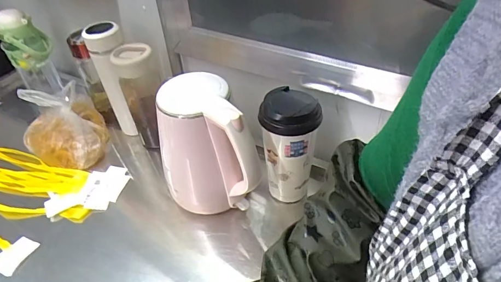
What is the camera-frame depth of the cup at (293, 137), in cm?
57.4
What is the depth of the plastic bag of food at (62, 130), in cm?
74.7
